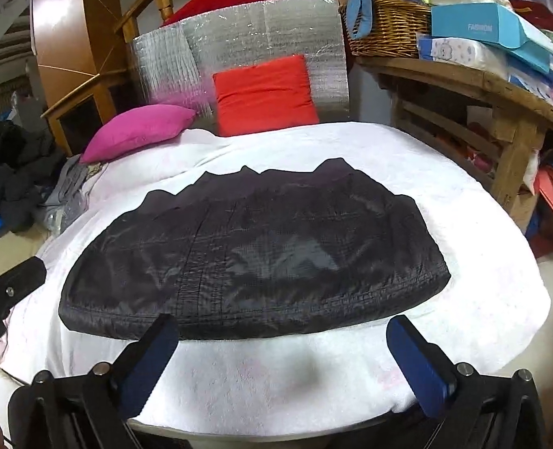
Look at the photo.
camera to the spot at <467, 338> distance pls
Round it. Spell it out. seven inches
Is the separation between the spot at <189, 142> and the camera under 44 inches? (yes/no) yes
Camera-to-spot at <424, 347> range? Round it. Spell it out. three inches
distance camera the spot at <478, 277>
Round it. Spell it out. ten inches
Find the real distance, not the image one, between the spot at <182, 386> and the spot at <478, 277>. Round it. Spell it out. fifteen inches
